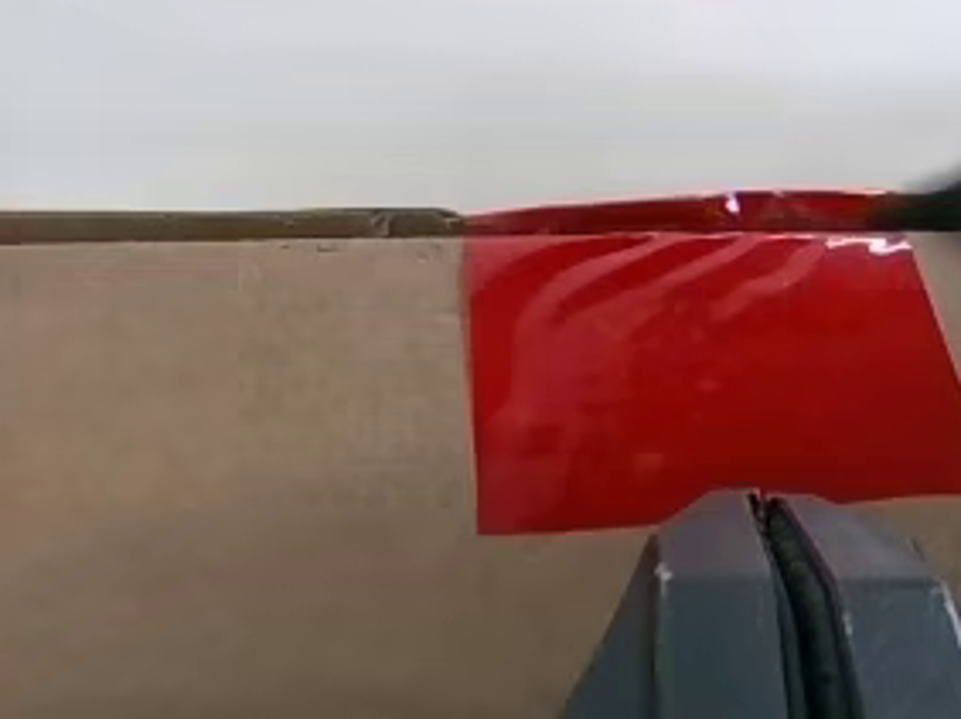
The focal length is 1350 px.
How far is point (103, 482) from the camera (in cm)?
11.1
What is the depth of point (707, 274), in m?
0.13
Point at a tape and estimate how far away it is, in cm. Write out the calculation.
Position in the image: (727, 359)
Edges: (471, 390), (951, 357)
Size in pixels = √((951 − 471)² + (390 − 357)²) = 481 px
Physical size ≈ 4.6 cm
Distance from the camera = focal length × physical size / size in pixels = 1350 × 4.6 / 481 = 12.9 cm
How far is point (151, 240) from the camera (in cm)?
13.4
